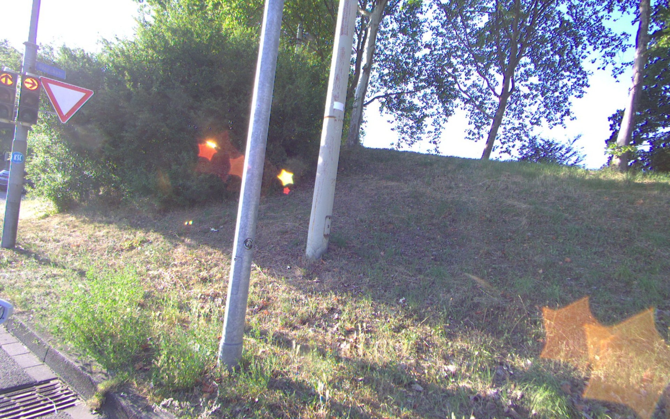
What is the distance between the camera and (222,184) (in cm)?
879

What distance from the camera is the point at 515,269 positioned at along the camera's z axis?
5.35 metres

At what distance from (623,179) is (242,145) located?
33.2ft

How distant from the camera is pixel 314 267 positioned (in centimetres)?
545

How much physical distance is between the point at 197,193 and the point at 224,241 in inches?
104

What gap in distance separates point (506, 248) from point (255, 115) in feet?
16.8

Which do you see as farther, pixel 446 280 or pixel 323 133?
pixel 323 133

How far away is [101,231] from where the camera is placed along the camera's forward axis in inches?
312

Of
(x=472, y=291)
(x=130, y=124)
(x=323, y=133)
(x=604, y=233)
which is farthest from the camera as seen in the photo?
(x=130, y=124)

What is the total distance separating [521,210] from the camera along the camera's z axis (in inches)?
301

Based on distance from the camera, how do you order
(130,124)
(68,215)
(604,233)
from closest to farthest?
(604,233) < (130,124) < (68,215)

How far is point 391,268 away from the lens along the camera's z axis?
5.31m

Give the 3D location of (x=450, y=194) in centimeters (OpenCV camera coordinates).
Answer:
(295, -60, 892)

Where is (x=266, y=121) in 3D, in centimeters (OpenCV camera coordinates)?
(-57, -76, 281)

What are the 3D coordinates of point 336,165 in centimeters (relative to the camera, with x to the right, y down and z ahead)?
(1, -85, 571)

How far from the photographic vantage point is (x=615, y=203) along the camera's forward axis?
25.7 feet

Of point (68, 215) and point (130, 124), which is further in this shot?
point (68, 215)

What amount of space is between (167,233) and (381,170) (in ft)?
22.6

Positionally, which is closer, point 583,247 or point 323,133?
point 323,133

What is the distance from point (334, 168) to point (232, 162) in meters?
4.26

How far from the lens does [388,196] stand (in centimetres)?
894

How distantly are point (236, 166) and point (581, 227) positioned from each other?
7.93m

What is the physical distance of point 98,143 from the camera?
9.00 meters
